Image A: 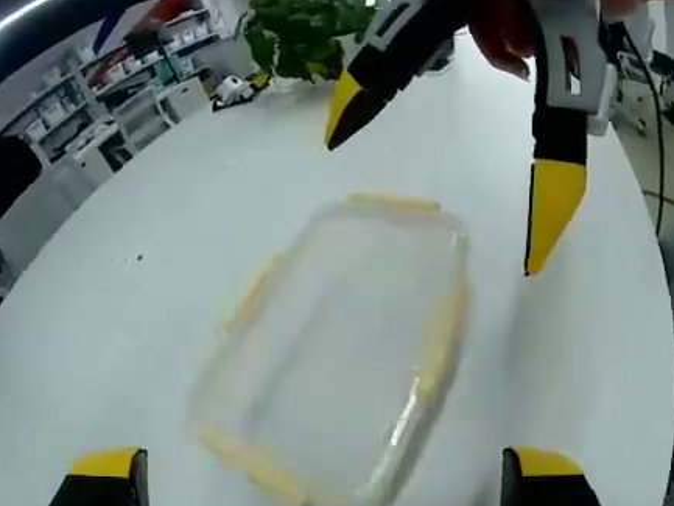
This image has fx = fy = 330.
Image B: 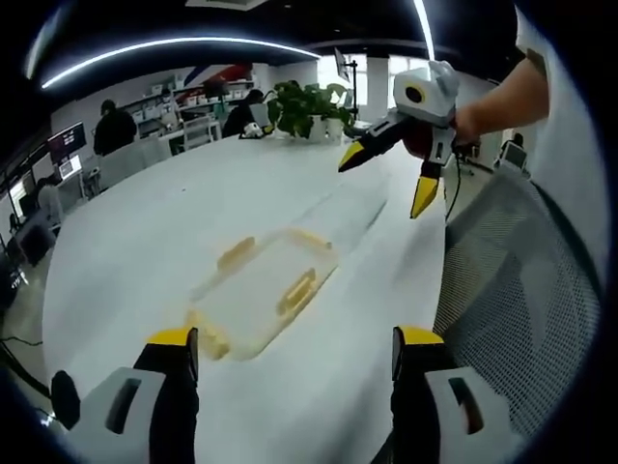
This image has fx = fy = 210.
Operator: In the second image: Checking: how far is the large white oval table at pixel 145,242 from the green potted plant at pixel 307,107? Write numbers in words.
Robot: seventy centimetres
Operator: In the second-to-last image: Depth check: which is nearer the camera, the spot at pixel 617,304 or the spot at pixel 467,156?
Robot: the spot at pixel 617,304
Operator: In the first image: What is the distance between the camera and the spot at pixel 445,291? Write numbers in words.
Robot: twenty-four centimetres
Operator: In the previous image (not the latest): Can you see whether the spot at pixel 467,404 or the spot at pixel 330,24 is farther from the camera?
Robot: the spot at pixel 330,24
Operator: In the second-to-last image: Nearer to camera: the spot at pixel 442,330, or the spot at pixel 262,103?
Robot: the spot at pixel 442,330
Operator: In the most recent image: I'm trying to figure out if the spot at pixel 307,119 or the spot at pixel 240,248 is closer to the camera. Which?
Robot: the spot at pixel 240,248
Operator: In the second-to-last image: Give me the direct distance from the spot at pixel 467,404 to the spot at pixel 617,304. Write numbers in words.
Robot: fifteen centimetres
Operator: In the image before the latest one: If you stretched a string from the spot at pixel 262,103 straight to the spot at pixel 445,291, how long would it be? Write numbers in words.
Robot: seventy-five centimetres
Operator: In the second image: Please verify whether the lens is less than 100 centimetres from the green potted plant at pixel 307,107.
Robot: yes
